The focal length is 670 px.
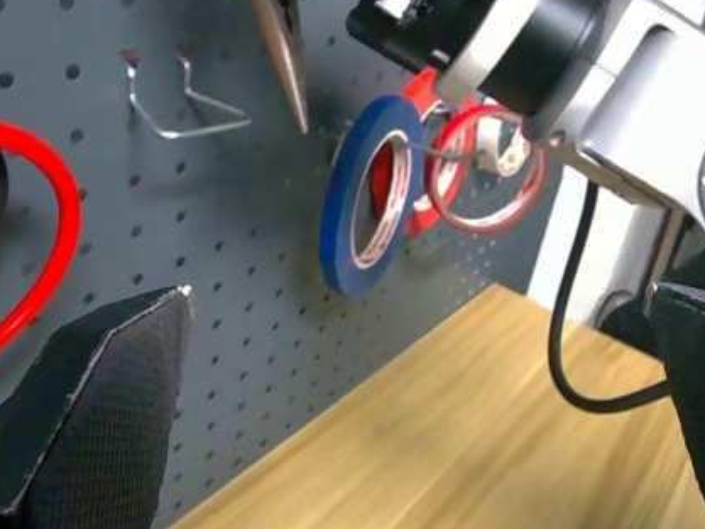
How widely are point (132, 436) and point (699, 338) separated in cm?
7.6

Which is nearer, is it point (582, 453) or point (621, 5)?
point (621, 5)

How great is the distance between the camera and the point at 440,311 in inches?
23.34

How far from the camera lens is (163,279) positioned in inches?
12.00

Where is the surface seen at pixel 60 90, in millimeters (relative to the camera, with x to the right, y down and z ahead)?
(-101, -60, 226)

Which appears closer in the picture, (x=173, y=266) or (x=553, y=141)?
(x=553, y=141)

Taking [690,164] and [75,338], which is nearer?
[75,338]

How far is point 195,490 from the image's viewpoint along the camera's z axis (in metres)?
0.400

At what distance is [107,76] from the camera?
0.780 ft

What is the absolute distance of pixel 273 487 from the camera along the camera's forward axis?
1.393 feet

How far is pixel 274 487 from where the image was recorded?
42.5cm

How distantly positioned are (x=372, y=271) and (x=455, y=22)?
21.9cm

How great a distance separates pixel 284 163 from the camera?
33.8 cm

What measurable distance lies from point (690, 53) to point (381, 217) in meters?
0.231

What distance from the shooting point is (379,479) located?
1.447ft

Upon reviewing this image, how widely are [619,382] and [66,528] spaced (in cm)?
57.1

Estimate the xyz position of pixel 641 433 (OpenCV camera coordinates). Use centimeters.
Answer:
(22.5, 13.2, 51.2)
